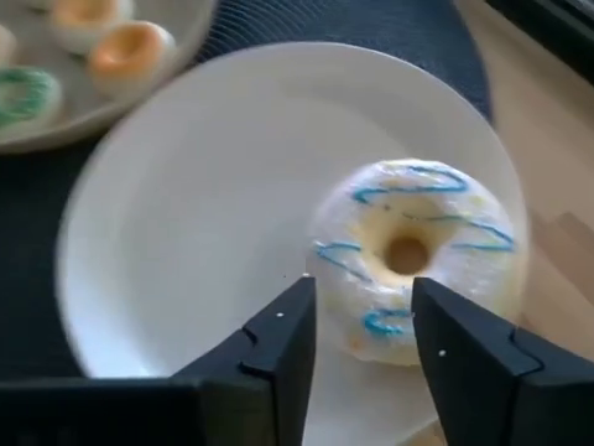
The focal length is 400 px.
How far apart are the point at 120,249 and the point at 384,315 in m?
0.128

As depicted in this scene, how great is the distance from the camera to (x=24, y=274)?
0.203 metres

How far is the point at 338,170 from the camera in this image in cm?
20.3

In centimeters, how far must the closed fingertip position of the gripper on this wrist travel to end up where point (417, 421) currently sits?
5.6

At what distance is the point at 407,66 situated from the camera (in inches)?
7.87

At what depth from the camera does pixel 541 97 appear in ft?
0.692

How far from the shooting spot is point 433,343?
8.6 cm

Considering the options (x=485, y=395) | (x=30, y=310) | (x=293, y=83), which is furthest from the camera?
(x=293, y=83)

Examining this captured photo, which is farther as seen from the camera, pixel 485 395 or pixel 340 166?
pixel 340 166

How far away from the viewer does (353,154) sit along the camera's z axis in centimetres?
20.6

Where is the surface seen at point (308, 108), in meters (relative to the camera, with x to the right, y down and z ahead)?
(0.007, -0.064, 0.223)

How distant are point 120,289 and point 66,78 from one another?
0.142 m

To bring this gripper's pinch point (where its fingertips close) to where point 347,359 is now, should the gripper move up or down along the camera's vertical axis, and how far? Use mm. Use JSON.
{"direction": "down", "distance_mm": 36}

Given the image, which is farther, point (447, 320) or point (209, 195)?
point (209, 195)

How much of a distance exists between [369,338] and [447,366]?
0.062 metres

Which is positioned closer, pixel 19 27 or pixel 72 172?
pixel 72 172

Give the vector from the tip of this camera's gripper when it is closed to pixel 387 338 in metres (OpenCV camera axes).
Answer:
(0.011, 0.021, 0.029)

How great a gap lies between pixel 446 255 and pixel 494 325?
0.076m

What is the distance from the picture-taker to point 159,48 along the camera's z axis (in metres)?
0.223

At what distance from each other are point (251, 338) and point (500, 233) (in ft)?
0.364

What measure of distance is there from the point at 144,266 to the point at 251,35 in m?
0.160

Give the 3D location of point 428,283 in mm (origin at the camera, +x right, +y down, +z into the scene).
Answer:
(33, 15, 98)

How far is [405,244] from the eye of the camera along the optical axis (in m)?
0.157

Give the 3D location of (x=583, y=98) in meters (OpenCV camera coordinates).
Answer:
(0.159, -0.069, 0.207)

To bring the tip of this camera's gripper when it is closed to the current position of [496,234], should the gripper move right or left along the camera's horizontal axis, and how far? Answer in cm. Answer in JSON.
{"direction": "right", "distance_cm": 5.3}

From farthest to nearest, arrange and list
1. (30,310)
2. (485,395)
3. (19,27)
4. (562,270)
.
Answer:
(19,27) → (30,310) → (562,270) → (485,395)

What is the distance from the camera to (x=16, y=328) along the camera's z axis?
191 mm
